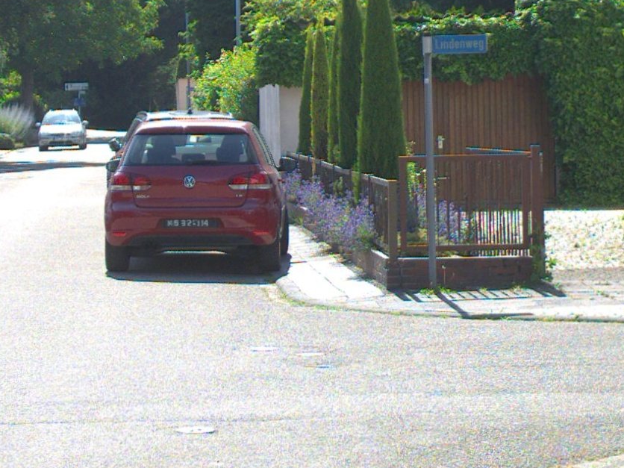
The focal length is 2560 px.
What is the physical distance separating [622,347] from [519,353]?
781mm

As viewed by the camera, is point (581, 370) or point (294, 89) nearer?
point (581, 370)

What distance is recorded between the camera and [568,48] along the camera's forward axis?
3593cm

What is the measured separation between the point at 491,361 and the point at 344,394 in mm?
2078

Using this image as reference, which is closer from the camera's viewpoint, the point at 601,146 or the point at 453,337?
the point at 453,337

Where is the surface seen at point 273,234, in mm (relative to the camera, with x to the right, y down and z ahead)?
(-367, -3, 24293)

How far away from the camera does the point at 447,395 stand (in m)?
13.8

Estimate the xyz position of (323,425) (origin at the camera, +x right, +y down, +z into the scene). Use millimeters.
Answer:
(56, 930, 12589)

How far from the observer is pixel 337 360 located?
16.2 meters

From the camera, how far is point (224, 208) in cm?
2452

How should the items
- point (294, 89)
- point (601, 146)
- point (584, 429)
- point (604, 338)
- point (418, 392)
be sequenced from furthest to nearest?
point (294, 89) → point (601, 146) → point (604, 338) → point (418, 392) → point (584, 429)

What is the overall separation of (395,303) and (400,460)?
9.44 meters

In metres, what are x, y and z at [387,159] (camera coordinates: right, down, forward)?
(0.73, -0.71, 24.63)

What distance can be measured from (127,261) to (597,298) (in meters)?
7.09

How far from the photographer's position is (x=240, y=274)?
24.6m

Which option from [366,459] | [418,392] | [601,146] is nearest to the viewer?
[366,459]

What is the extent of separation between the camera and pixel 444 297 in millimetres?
21049

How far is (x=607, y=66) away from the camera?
3589 centimetres

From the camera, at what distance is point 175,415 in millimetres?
13142

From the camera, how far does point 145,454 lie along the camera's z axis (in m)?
11.5

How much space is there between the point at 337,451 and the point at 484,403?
1.97 m

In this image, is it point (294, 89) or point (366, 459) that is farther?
point (294, 89)

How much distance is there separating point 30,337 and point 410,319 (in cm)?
314
